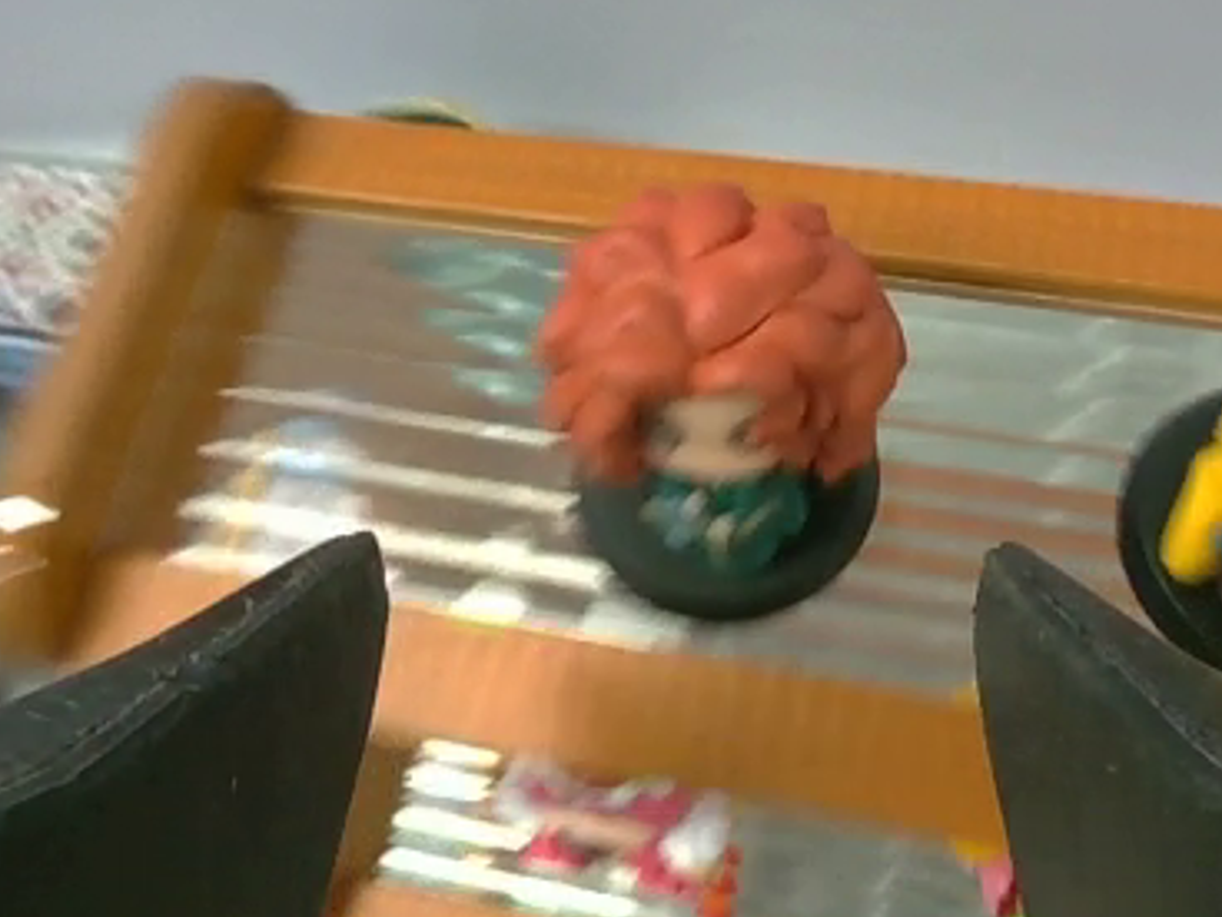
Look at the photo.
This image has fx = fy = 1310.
the brown-haired toy seen at (725,340) est. width ... 4.2 centimeters
the brown-haired toy seen at (725,340) distance from lens ... 15.2 centimeters
